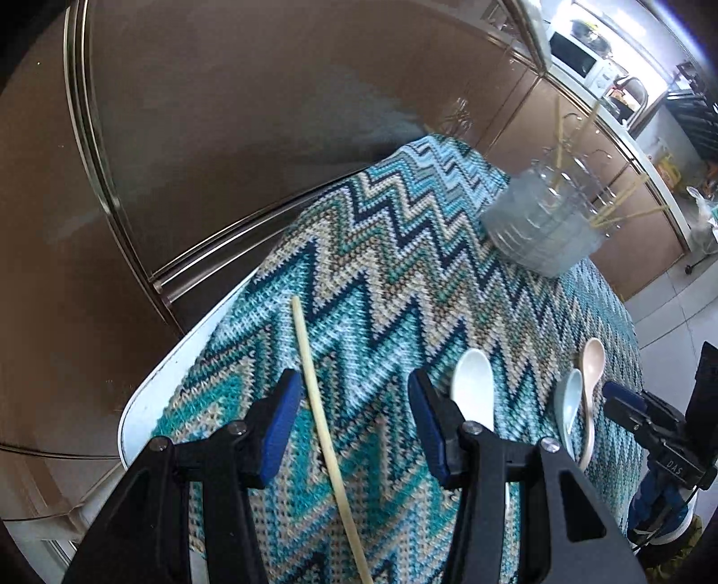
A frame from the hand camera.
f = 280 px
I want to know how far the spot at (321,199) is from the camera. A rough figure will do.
Approximately 201 mm.
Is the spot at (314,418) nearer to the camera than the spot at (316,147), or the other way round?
The spot at (314,418).
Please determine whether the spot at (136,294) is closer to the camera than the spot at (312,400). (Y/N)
N.
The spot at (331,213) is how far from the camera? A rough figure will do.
Approximately 193 mm.
